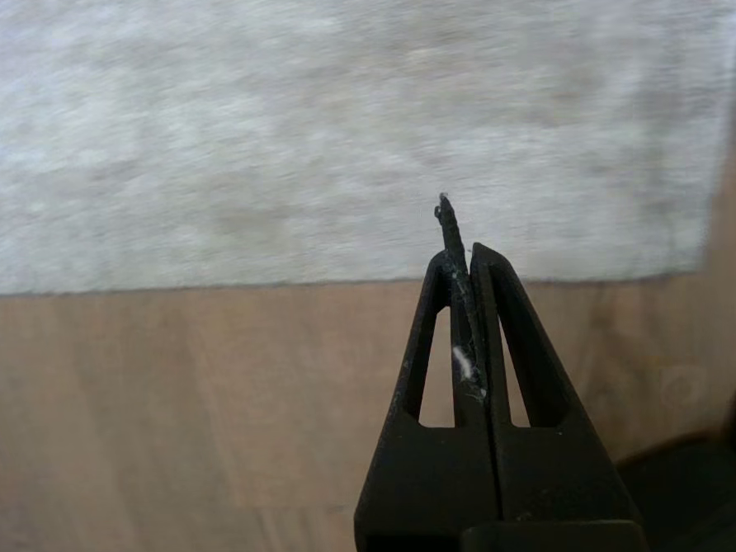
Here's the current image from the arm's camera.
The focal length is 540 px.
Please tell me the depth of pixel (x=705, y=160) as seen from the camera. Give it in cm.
41 cm
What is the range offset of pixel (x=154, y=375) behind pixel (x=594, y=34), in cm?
19 cm
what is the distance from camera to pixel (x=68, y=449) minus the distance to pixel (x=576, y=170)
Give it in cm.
20 cm
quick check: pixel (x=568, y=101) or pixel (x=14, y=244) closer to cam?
Pixel (x=568, y=101)
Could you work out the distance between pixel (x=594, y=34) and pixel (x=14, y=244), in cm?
53 cm
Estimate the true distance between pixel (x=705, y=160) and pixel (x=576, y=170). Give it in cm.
10 cm
